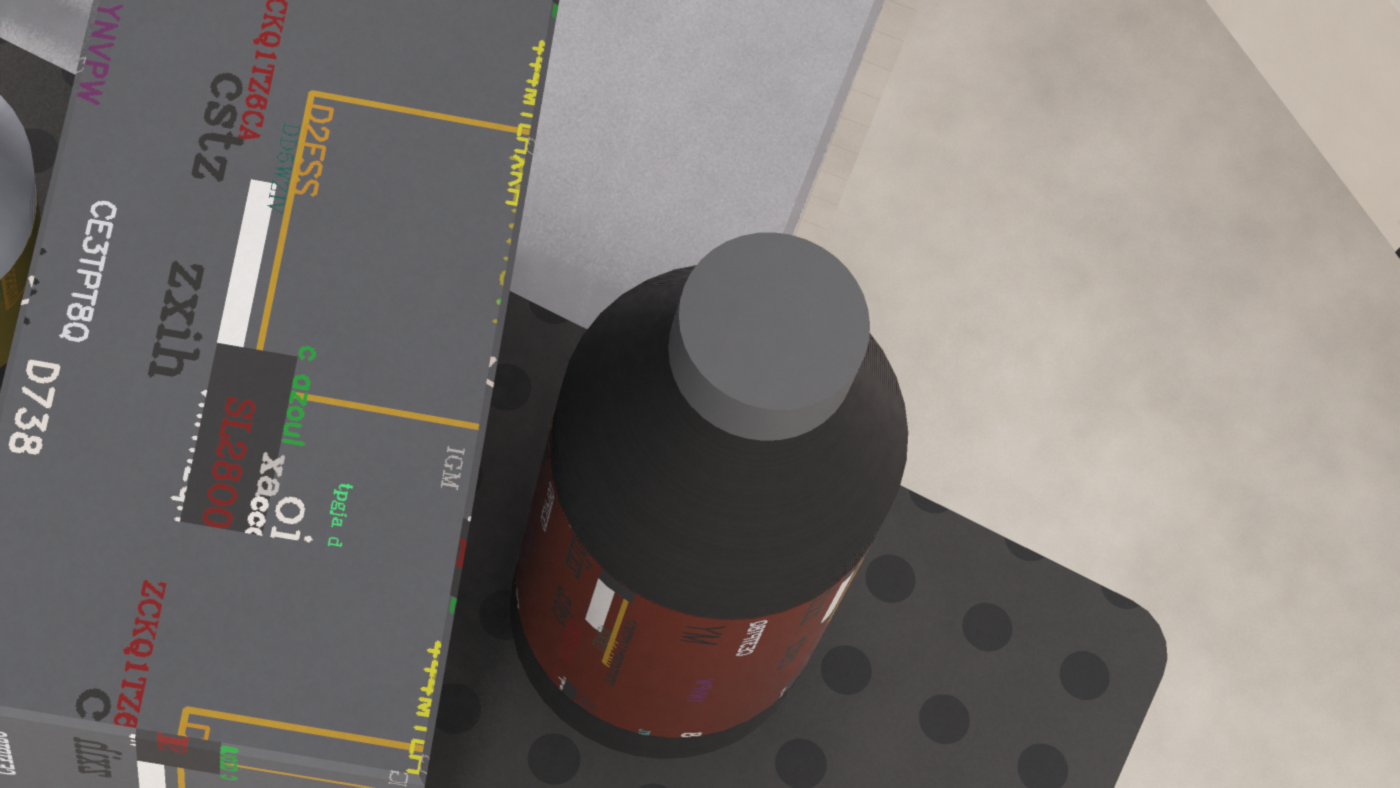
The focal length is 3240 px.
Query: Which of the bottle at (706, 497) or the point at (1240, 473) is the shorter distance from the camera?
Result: bottle at (706, 497)
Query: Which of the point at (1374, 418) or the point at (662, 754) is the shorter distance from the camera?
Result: point at (662, 754)
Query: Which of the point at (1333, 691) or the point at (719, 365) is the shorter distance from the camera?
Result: point at (719, 365)
